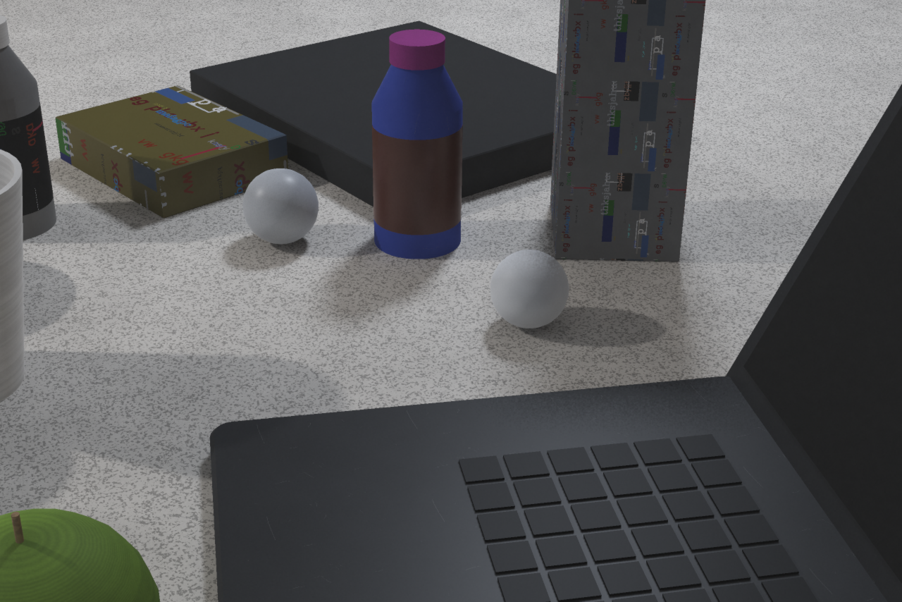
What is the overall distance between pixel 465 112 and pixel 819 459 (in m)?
0.413

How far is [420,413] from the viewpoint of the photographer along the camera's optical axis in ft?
1.935

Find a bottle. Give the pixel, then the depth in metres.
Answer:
(417, 150), 0.719 metres

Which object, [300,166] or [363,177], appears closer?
[363,177]

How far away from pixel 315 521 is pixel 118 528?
3.22 inches

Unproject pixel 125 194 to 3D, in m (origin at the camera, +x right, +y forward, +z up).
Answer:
(-0.200, 0.820, 0.065)

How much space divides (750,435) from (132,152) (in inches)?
16.55

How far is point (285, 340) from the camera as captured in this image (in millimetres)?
669

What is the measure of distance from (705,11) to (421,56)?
1.819 ft

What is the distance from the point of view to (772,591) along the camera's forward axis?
0.487m

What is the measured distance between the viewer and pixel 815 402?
555mm

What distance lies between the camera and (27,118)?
2.434 ft

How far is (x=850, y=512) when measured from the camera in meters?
0.516

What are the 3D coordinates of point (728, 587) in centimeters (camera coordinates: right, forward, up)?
(10.1, 48.8, -10.5)

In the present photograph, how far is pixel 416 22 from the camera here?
41.67 inches

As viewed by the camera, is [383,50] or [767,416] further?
[383,50]

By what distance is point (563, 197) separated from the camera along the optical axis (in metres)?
0.733

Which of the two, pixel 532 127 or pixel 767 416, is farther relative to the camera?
pixel 532 127
